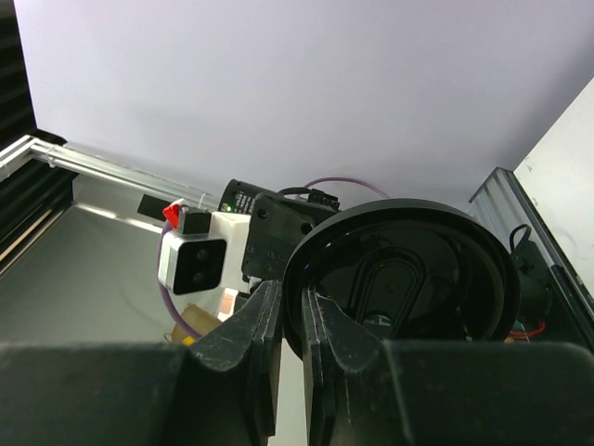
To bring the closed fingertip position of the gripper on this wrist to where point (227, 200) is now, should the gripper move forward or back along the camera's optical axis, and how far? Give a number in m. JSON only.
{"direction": "forward", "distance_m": 0.183}

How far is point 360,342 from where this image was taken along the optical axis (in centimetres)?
7.8

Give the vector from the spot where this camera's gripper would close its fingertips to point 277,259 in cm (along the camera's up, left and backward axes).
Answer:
(-0.7, 0.9, -9.7)

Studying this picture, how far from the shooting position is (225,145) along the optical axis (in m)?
0.742

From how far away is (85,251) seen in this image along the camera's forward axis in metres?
2.741

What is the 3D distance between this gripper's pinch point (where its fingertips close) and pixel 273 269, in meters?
0.103

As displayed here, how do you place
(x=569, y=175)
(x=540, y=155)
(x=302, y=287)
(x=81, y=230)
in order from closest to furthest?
(x=302, y=287) < (x=569, y=175) < (x=540, y=155) < (x=81, y=230)

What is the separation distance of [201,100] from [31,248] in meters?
2.674

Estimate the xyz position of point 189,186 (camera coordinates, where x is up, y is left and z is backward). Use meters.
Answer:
(0.080, 0.239, -0.828)

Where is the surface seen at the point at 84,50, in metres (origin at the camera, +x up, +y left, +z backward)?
(0.307, 0.378, -0.649)

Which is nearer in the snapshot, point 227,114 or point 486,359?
point 486,359

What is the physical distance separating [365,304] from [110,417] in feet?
0.425

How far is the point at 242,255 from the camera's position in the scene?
0.890 feet

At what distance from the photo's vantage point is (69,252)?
2.706m

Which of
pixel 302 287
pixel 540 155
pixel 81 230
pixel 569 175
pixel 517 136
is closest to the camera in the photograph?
pixel 302 287

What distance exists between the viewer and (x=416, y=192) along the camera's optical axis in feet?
2.489

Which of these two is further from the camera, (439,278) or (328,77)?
(328,77)

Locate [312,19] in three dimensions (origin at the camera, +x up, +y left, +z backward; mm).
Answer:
(314, -27, -565)

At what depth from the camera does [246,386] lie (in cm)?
5.3

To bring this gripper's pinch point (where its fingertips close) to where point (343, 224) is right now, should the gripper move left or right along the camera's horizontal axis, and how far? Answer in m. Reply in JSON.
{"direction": "right", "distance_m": 0.020}

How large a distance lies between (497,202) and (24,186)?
9.367 ft

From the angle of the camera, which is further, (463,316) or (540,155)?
(540,155)

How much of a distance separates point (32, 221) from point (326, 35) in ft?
9.617

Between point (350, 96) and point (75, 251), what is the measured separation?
2754 millimetres

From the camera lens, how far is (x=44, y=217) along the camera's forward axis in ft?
8.988

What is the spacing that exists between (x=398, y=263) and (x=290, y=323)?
4.7 centimetres

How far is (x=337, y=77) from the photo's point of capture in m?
0.620
